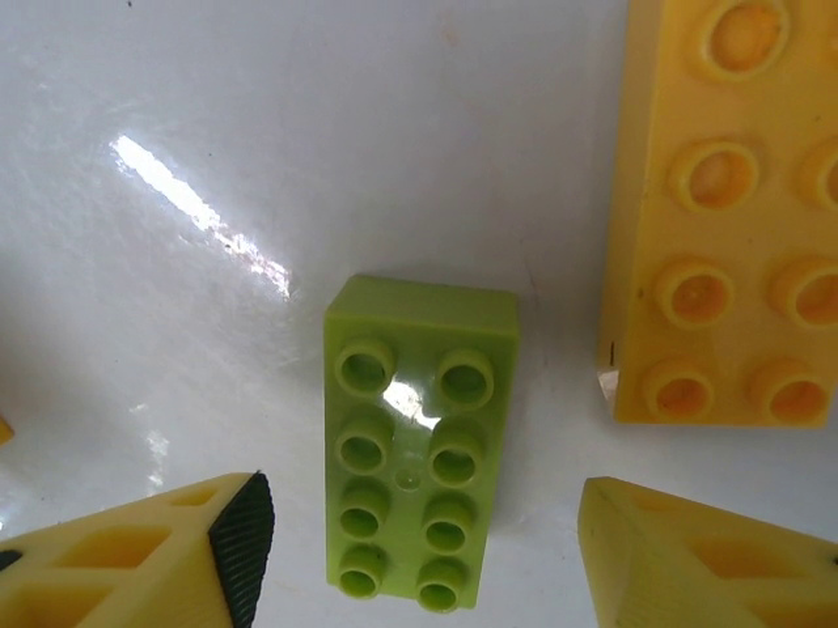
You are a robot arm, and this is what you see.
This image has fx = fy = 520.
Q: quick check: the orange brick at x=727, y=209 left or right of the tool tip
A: right
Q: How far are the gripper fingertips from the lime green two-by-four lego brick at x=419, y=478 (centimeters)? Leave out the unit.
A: 0.4
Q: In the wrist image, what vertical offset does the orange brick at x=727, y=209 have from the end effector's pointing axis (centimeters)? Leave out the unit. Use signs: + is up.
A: 5.4
